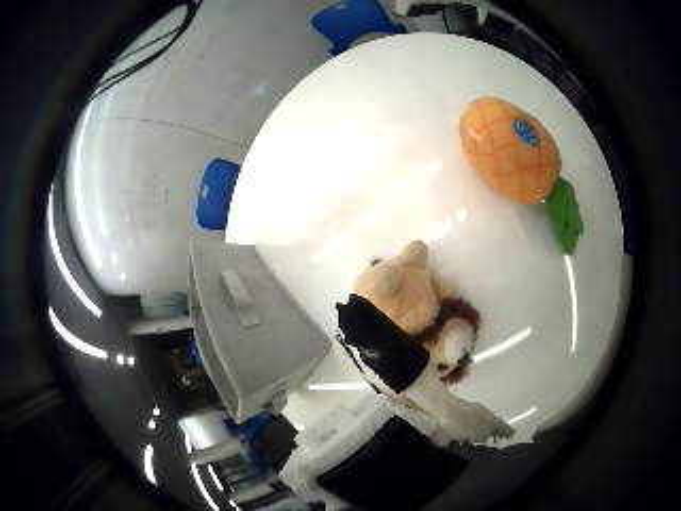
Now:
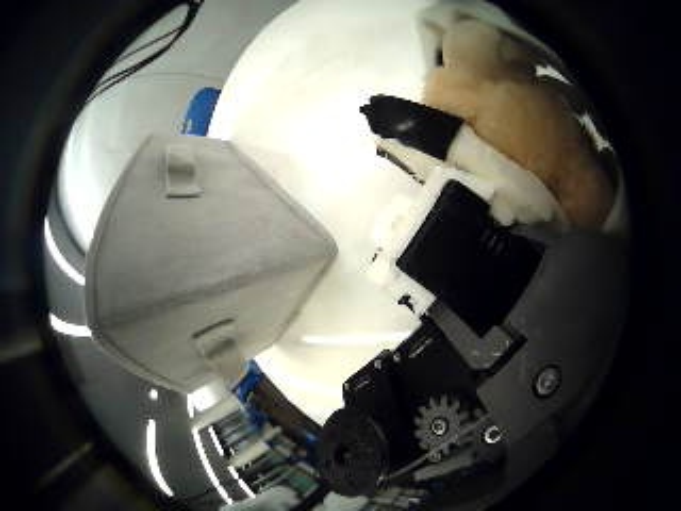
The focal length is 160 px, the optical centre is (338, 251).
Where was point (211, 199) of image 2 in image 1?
[267, 324]
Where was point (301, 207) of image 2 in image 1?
[311, 318]
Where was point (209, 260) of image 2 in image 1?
[280, 361]
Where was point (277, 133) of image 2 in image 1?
[293, 266]
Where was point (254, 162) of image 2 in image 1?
[278, 277]
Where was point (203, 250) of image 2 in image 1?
[276, 356]
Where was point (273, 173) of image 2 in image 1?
[292, 292]
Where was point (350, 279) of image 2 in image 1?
[338, 358]
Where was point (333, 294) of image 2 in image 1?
[330, 363]
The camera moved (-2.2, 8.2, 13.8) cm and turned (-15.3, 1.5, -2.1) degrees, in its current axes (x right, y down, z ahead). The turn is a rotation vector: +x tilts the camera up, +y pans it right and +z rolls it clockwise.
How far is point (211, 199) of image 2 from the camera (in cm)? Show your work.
Match in image 1: (267, 324)
Lens distortion: too large to triangulate
Estimated depth ≈ 9.3 cm
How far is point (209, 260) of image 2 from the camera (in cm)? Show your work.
Match in image 1: (280, 361)
Lens distortion: too large to triangulate
Estimated depth ≈ 6.3 cm
